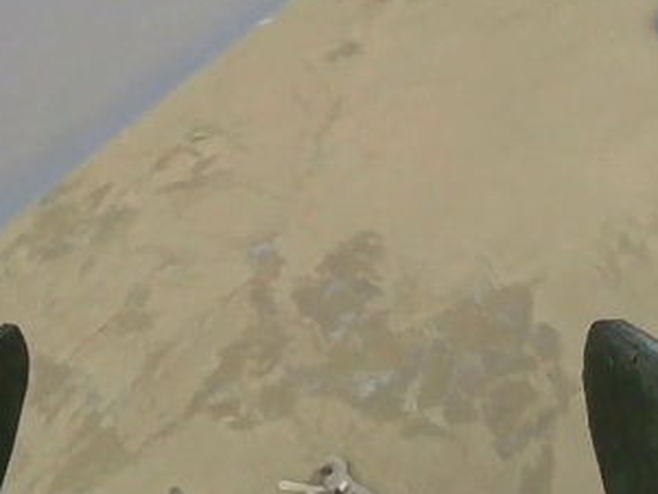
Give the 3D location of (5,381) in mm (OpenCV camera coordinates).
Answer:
(-48, 20, 143)

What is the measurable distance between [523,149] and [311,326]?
15.6 centimetres

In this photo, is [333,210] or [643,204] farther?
[333,210]

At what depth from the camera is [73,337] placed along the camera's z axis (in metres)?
0.490

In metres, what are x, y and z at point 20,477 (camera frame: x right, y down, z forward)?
(-0.143, 0.106, 0.445)

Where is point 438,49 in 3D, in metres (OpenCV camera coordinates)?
(0.068, -0.123, 0.577)

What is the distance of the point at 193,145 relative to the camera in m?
0.563

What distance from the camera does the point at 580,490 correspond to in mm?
393

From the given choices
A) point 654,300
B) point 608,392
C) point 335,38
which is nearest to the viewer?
point 608,392

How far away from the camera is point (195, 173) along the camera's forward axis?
546mm

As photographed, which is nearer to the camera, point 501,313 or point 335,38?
point 501,313

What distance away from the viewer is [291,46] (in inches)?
23.78

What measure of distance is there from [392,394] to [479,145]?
0.161 m

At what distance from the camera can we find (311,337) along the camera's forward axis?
46.3 cm

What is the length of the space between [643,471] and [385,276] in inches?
14.07

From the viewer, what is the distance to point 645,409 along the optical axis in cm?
11.9

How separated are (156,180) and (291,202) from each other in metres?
0.087

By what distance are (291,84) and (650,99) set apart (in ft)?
0.700

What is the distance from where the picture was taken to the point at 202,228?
20.44 inches

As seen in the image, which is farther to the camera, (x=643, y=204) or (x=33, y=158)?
(x=33, y=158)

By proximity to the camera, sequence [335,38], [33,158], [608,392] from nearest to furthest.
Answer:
[608,392] → [33,158] → [335,38]

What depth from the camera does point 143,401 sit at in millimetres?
458

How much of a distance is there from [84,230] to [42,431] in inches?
4.92
